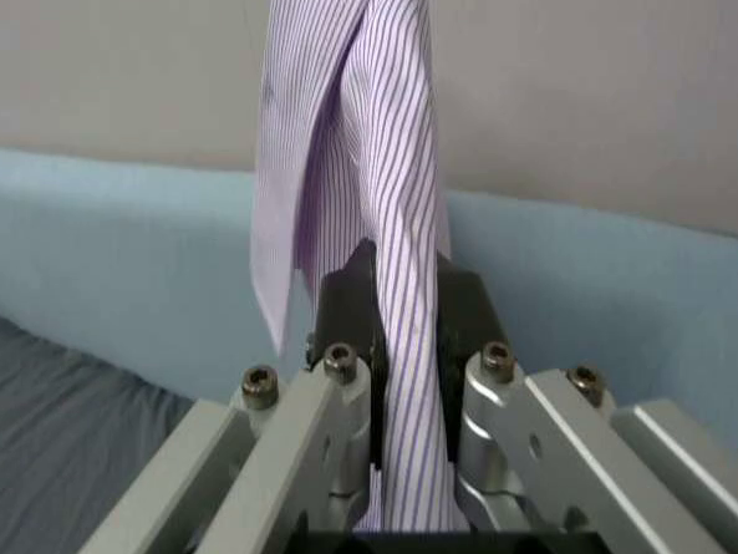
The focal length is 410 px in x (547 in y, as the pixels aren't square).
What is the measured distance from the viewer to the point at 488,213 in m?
0.541

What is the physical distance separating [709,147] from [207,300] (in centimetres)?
70.5

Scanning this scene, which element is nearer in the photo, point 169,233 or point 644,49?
point 644,49

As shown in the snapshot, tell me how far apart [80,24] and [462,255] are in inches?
27.11

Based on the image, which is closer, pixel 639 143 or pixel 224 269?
pixel 639 143

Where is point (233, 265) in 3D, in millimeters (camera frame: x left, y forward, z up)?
(228, 673, 14)

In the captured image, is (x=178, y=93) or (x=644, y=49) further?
(x=178, y=93)

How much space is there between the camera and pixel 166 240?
27.16 inches

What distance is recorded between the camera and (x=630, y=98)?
459 mm

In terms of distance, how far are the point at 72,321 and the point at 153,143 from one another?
49.5 cm

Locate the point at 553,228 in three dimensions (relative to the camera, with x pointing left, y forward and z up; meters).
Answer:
(-0.229, 0.508, 0.045)

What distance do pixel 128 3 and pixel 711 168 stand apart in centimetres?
80.4

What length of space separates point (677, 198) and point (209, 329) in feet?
2.267

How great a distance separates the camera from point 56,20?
0.667 m

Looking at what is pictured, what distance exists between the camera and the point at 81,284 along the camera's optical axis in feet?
2.842

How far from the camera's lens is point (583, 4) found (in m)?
0.433

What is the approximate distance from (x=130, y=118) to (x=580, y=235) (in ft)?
2.450

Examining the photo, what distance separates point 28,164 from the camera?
80.9cm

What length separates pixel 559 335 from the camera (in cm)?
48.1

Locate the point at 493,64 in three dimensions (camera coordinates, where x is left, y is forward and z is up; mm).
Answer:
(-151, 491, 193)

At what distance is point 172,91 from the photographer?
66.0cm
